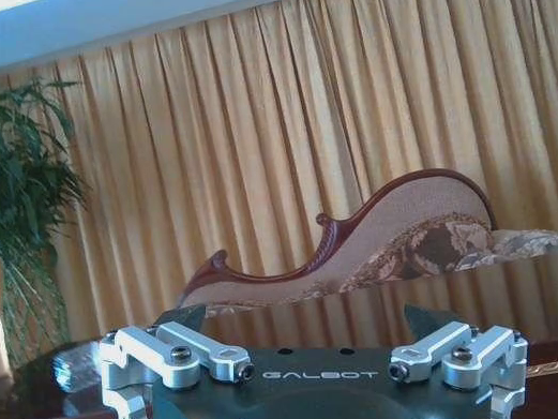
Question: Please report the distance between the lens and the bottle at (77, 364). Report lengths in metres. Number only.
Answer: 0.638

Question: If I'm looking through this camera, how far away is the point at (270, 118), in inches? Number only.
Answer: 105.2

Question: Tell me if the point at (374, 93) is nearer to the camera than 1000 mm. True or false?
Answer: False.

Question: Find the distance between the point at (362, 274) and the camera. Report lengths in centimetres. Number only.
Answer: 182.9

